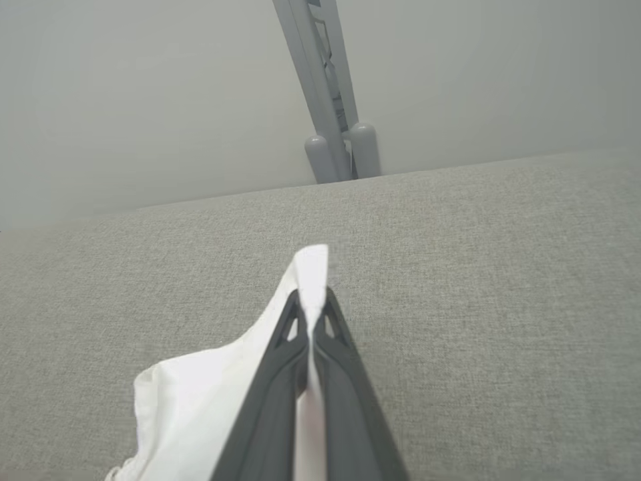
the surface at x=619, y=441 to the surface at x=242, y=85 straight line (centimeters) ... 51
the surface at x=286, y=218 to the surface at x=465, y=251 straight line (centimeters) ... 13
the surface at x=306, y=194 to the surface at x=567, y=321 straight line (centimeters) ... 19
